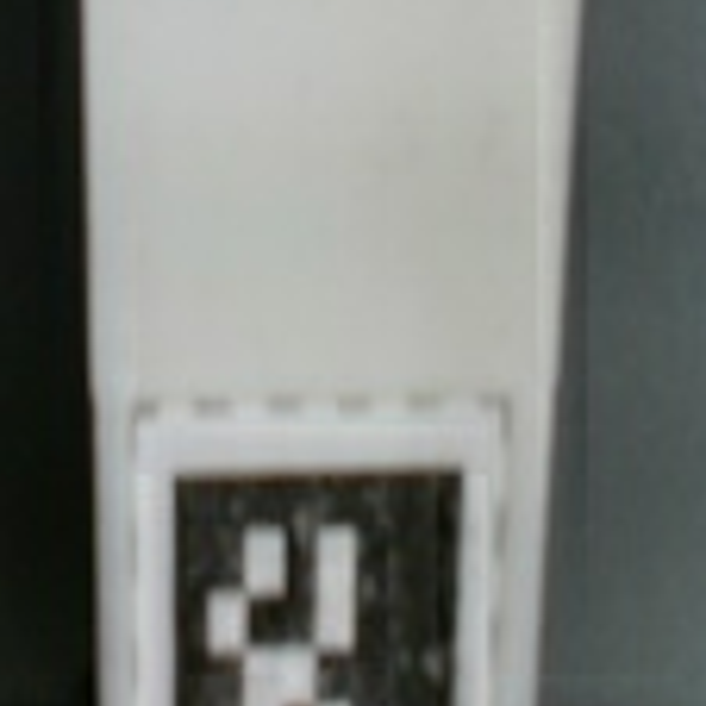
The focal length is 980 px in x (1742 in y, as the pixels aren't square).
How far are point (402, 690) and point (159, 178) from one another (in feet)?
0.08

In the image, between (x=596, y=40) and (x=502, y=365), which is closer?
(x=502, y=365)

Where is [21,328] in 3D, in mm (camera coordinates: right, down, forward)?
(-31, -1, 90)

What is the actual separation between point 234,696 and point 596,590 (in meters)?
0.06

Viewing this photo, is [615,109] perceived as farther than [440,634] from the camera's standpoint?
Yes

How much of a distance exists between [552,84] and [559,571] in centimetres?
5.3

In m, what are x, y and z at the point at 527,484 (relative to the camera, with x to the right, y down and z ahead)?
(0.011, 0.005, 0.063)

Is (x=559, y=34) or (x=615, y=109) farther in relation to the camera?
(x=615, y=109)

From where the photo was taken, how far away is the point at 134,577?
0.197ft

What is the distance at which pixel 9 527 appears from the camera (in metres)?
0.09

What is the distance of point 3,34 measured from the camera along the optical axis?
8.4 cm

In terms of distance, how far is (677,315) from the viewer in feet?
0.34

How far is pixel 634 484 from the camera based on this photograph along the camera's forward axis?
0.11m

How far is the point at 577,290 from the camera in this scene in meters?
0.10

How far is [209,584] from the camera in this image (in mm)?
61

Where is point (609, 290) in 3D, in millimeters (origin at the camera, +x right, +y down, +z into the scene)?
(25, -4, 101)

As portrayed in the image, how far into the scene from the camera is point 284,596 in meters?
0.06

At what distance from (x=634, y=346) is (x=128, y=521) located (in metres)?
0.06

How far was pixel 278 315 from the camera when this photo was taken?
2.29 inches

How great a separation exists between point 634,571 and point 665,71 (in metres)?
0.03
